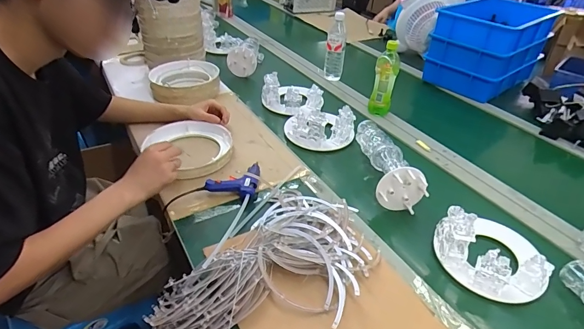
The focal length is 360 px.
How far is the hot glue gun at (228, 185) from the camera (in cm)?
81.5
